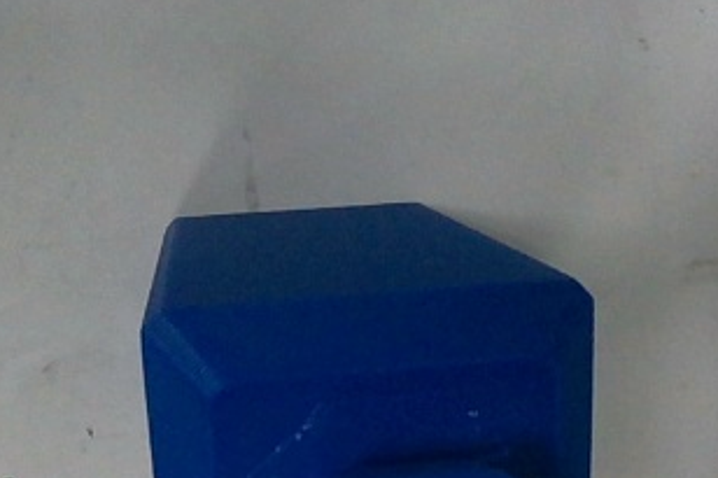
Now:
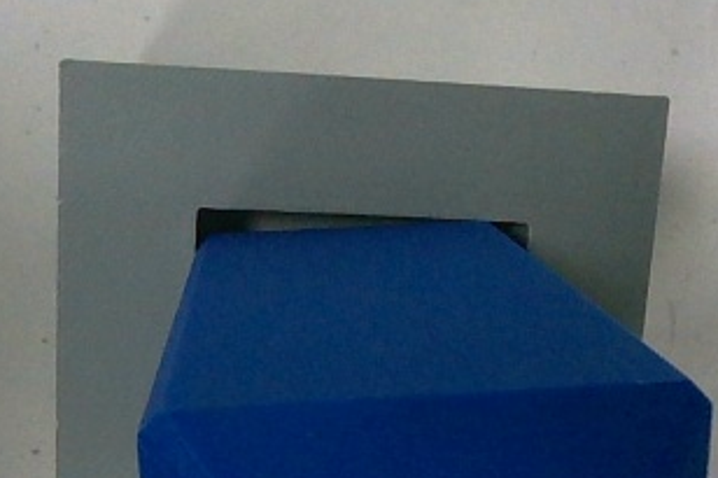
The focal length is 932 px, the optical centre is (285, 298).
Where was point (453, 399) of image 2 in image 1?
on the gripper
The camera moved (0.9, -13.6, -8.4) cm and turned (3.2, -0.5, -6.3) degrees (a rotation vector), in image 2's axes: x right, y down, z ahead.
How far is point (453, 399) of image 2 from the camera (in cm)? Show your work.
In image 1: it moves with the camera, so can't triangulate
Depth ≈ 7.2 cm
